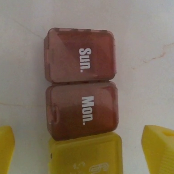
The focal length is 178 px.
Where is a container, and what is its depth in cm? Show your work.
Position in the image: (81, 96)
Opposite edges: (46, 113), (117, 108)
Size in the image = sqrt((117 - 46)**2 + (113 - 108)**2) = 71 px
Real size ~ 4.0 cm
Distance = focal length * real size / size in the image = 178 * 4.0 / 71 = 10.0 cm
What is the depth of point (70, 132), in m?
0.09
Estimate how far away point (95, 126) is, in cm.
9.4
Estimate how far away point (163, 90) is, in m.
0.14
